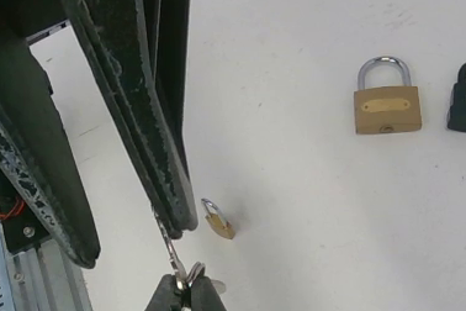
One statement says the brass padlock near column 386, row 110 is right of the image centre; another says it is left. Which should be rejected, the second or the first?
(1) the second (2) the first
(1) the second
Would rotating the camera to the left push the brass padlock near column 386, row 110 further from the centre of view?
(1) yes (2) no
(1) yes
